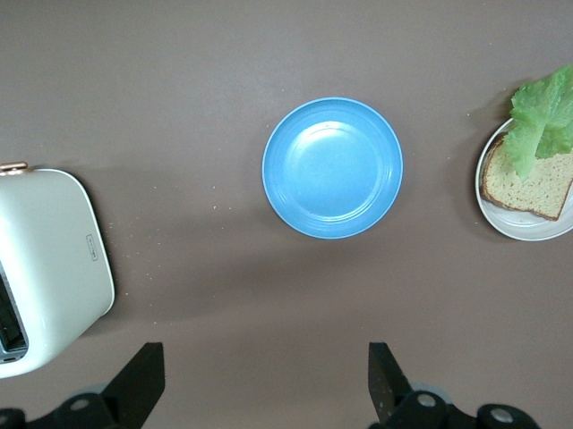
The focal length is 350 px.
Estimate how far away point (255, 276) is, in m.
0.542
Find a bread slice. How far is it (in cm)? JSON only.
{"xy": [540, 196], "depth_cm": 50.8}
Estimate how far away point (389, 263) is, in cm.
54.4
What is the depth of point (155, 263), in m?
0.532
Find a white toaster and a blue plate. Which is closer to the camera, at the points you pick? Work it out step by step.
White toaster: at (56, 285), depth ≈ 39.9 cm
Blue plate: at (333, 165), depth ≈ 50.3 cm
Comparison: 39.9 < 50.3
Answer: white toaster
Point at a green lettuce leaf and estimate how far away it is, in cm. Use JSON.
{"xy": [540, 133], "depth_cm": 46.4}
